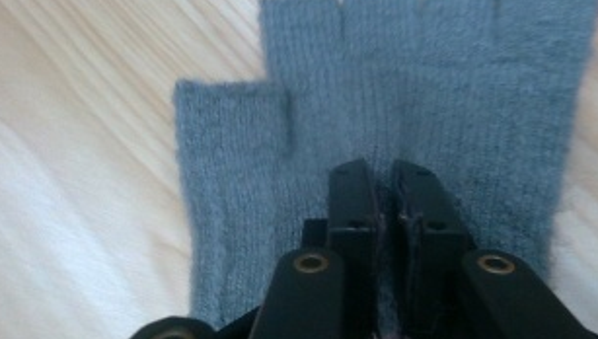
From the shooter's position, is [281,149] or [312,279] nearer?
[312,279]

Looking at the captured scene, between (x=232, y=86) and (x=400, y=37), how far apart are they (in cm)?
4.4

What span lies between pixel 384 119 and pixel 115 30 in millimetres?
94

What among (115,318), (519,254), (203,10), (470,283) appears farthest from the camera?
(203,10)

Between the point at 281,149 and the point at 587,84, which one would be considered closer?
the point at 281,149

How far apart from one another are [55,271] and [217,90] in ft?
0.22

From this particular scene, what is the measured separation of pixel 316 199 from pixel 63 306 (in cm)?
7.4

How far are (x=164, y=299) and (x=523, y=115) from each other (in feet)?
0.33

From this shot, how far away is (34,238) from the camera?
12.1 cm

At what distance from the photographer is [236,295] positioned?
0.09m

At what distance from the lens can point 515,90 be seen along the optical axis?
3.79 inches

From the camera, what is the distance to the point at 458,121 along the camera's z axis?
97mm

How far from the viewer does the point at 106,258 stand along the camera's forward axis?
11.8 centimetres

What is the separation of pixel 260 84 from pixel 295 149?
0.063 ft

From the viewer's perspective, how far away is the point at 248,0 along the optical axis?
0.14 metres

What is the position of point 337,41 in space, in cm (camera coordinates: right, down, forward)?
(1.0, -3.3, 10.9)

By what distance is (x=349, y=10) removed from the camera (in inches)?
4.34

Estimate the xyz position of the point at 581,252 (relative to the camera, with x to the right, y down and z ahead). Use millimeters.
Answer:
(78, 23, 109)

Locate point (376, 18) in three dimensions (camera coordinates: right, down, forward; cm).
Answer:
(2.0, -3.9, 10.8)

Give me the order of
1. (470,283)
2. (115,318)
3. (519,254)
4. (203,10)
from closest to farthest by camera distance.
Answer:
(470,283), (519,254), (115,318), (203,10)

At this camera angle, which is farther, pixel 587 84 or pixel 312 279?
pixel 587 84

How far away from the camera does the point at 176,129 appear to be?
12.7 cm

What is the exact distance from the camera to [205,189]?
9.7 centimetres
